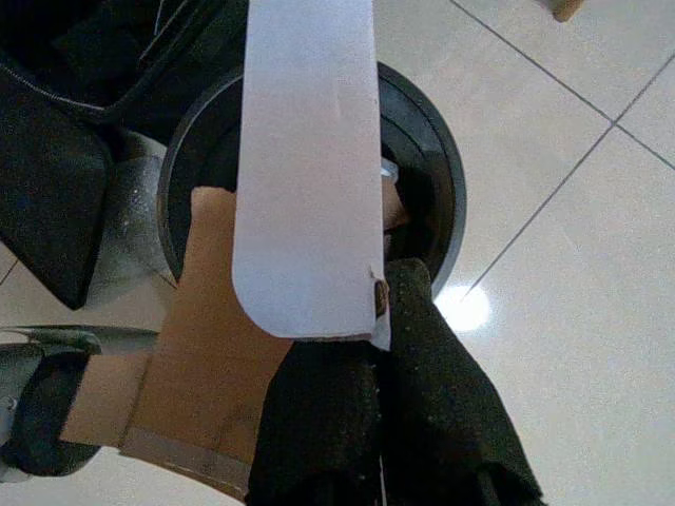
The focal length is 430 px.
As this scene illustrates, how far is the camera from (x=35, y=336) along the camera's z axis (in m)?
0.312

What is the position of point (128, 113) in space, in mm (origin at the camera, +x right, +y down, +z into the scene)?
(-183, -118, 372)

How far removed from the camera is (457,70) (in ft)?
1.908

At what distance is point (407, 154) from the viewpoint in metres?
0.452

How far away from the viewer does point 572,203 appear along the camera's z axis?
562mm

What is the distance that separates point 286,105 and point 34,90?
380 millimetres

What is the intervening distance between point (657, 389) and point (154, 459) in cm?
59.8

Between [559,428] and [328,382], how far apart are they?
60.8 centimetres

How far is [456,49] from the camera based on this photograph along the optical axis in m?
0.581

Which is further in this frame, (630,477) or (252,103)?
(630,477)

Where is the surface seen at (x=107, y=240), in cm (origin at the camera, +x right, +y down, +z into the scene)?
(-31.2, -1.0, 57.8)

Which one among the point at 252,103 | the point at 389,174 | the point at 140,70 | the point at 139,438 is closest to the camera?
the point at 252,103

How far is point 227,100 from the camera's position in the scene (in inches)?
13.27

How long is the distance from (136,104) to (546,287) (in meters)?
0.520

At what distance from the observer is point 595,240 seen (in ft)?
1.816

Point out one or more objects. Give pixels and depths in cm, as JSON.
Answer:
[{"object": "cardboard", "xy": [307, 170], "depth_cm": 6.4}]

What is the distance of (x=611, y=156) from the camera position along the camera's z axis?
0.559 meters

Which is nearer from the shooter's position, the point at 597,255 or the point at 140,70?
the point at 140,70
